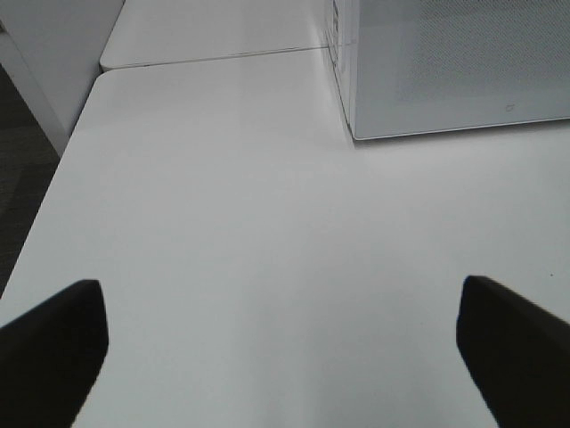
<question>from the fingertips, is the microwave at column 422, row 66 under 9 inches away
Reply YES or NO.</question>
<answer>NO</answer>
